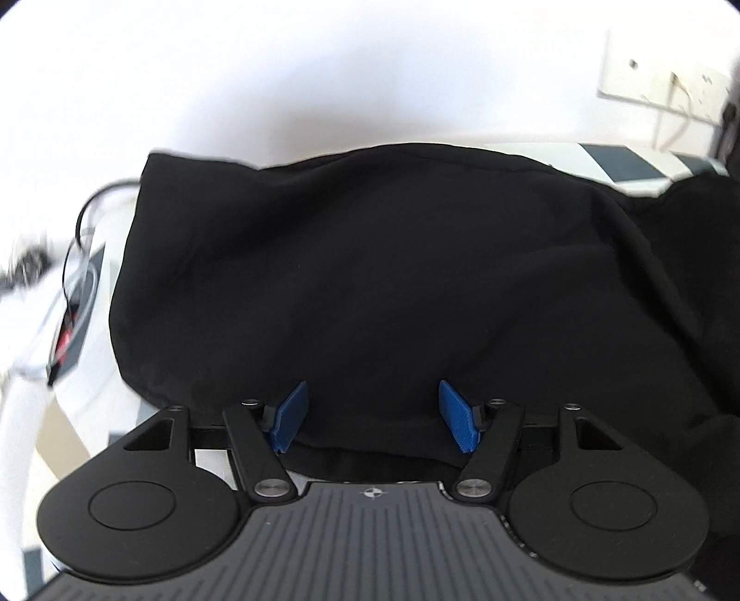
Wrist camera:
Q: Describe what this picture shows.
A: A gripper with blue-tipped fingers faces a large black cloth spread over a patterned surface, with a white wall behind it.
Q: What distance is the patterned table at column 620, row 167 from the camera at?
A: 28.8 centimeters
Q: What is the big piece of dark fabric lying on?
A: It is lying on a surface with a pattern of white, dark and beige patches.
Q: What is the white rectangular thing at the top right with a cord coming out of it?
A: A wall outlet
